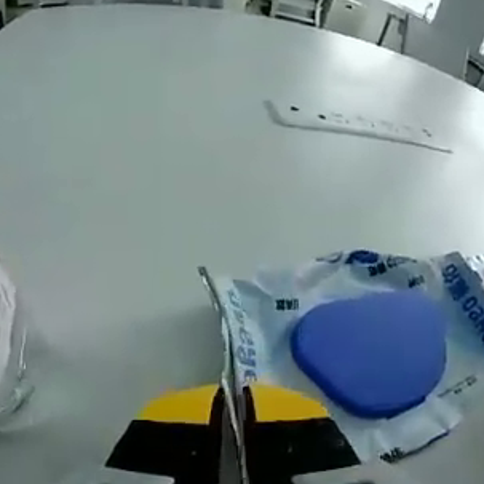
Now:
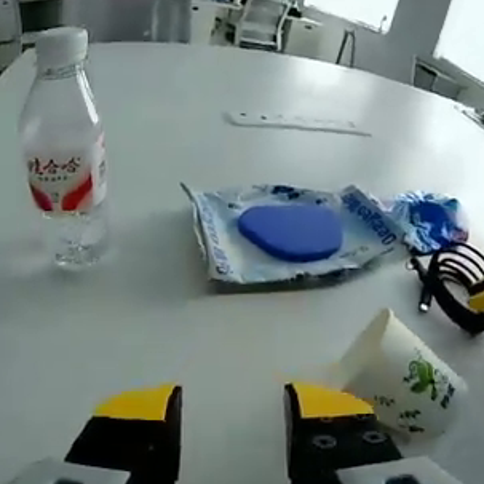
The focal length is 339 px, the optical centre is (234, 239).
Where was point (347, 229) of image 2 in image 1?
[450, 334]
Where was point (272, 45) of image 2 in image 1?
[311, 22]
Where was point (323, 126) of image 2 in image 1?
[396, 136]
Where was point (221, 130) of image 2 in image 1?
[263, 134]
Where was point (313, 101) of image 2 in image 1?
[378, 96]
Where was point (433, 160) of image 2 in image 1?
out of view
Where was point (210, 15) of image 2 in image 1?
out of view
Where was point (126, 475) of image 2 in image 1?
on the gripper
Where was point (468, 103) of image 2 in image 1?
out of view
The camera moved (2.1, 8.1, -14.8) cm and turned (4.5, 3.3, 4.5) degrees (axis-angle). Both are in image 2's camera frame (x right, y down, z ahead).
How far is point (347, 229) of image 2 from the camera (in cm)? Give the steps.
Match in image 1: (450, 334)
Lens distortion: too large to triangulate
Depth by eye ~ 34.3 cm
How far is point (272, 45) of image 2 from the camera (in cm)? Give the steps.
Match in image 1: (311, 22)
Lens distortion: too large to triangulate
Depth by eye ~ 298.1 cm
